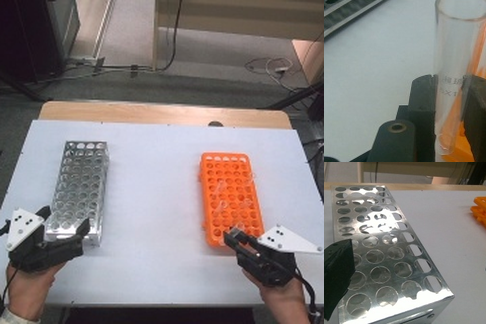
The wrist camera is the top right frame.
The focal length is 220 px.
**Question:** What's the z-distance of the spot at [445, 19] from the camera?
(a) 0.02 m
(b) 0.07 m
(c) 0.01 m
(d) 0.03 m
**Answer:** b

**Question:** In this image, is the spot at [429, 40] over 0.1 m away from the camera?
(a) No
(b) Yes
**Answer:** b

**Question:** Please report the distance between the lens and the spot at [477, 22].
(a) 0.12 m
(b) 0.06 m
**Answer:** b

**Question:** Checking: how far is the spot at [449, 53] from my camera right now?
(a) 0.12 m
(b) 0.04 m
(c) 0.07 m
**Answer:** c

